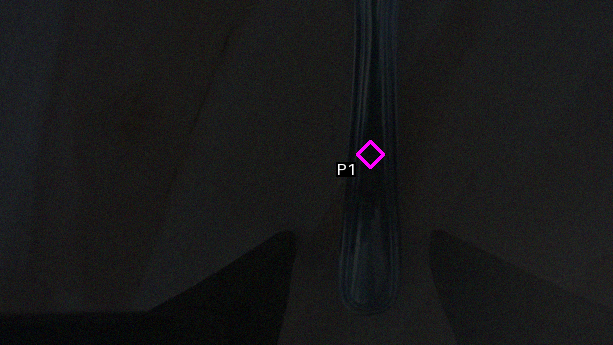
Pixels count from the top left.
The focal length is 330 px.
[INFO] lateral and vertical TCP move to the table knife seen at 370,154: Right 0.001 metres / up 0.033 metres.
